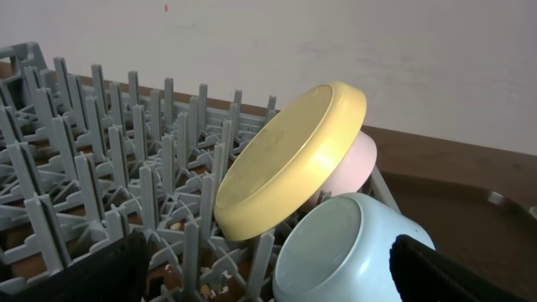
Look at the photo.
Check whether the white bowl near (332, 264) sits less than 5.5 cm away from the jaw tips. (yes/no)
Answer: no
Is the yellow plate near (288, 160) less than 22 cm away from the gripper tips or not? (yes/no)
Answer: yes
Camera view: the dish rack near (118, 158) left or right of the gripper?
Answer: left
how far away is the dish rack from the camera in this shot
Give it in cm. Digits only.
Answer: 28.7
